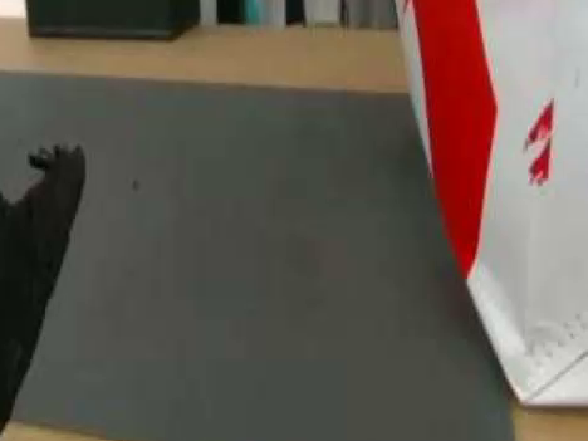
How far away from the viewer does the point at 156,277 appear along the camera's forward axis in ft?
1.06

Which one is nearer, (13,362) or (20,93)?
(13,362)

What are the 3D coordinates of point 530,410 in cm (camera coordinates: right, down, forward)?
(9.2, 5.5, 24.2)

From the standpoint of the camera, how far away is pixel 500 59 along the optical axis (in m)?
0.21

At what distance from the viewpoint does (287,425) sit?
0.24m

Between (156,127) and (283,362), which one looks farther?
(156,127)

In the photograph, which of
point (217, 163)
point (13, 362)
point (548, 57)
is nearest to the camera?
point (13, 362)

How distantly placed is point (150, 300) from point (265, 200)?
0.371 feet

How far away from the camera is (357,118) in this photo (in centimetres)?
52.2

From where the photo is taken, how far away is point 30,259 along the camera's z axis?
0.350ft

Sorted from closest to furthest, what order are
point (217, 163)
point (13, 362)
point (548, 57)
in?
point (13, 362), point (548, 57), point (217, 163)

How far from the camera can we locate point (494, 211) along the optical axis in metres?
0.23

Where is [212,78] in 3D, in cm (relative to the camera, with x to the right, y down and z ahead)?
(-8.3, -11.0, 62.5)

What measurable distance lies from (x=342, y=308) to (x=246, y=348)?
2.03 inches

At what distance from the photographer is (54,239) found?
116 mm

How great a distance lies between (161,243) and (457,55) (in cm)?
19.5

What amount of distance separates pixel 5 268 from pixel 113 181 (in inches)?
12.99

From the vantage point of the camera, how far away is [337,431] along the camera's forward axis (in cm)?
23.6

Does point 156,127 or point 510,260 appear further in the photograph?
point 156,127

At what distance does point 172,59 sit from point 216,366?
1.539 ft

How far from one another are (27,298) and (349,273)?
9.22 inches

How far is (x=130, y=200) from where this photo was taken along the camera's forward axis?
39.7 centimetres

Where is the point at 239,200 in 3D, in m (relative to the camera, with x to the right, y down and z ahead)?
(-0.035, -0.010, 0.398)
